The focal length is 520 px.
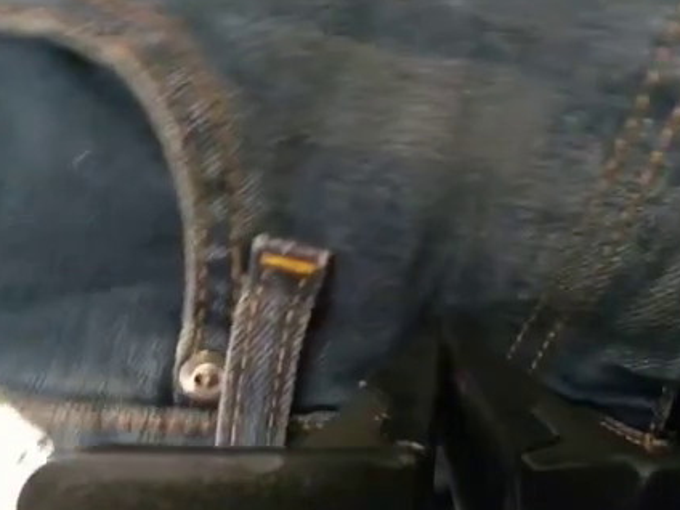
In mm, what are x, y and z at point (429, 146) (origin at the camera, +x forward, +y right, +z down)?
(104, 18, -22)

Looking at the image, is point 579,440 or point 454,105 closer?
point 579,440

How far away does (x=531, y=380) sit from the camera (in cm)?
7.4

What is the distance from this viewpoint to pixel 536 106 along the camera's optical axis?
4.07 inches

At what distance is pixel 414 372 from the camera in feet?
0.255

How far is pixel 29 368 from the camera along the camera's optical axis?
112 millimetres

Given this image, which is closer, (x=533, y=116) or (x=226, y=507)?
(x=226, y=507)

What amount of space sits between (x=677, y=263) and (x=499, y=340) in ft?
0.127

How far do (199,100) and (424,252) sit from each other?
5.6 centimetres

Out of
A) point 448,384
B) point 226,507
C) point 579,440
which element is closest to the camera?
point 226,507

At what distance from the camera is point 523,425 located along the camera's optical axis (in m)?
0.061

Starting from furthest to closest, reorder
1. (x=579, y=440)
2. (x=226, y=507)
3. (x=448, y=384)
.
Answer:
(x=448, y=384) → (x=579, y=440) → (x=226, y=507)

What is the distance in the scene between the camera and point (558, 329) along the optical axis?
106mm

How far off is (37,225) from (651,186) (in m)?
0.126

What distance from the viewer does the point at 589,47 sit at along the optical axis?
102 mm

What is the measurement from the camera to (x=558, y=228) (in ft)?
0.337

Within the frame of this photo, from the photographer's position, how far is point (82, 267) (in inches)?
4.42

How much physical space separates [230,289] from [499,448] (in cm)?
6.6

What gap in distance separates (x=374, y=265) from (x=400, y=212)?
0.039ft

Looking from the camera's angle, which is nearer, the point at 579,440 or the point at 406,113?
the point at 579,440

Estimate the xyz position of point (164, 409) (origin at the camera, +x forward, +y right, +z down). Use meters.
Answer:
(0.110, -0.036, 0.032)

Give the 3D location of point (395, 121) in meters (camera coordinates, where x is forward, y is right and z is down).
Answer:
(0.105, 0.011, -0.027)

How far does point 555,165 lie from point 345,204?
4.3 cm
